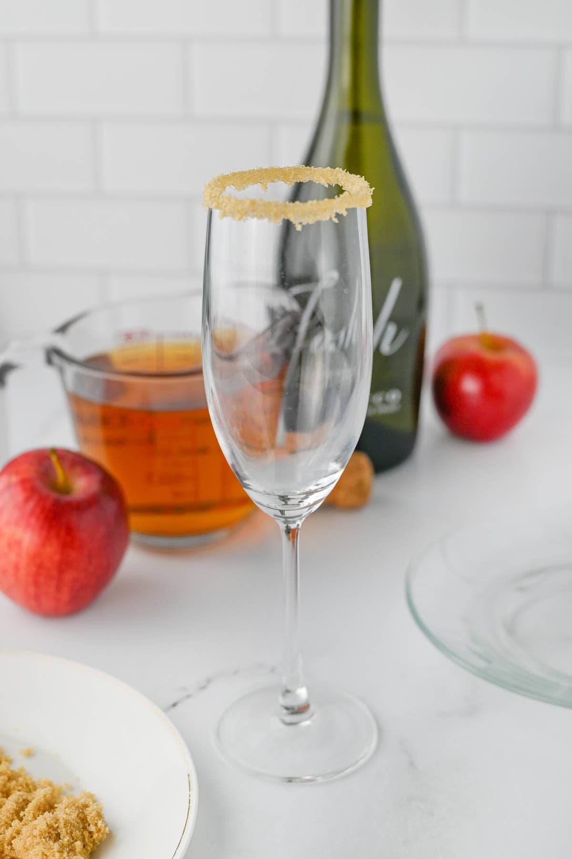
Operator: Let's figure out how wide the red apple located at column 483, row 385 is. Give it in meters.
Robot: 0.063 m
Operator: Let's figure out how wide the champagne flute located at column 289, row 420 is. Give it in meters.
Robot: 0.056 m
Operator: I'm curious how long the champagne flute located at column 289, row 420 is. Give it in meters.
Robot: 0.226 m
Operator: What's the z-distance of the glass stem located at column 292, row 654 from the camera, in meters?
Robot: 0.596 m
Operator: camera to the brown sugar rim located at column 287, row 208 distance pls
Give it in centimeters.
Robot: 50.9 cm
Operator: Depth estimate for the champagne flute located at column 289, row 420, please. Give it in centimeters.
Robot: 54.7 cm
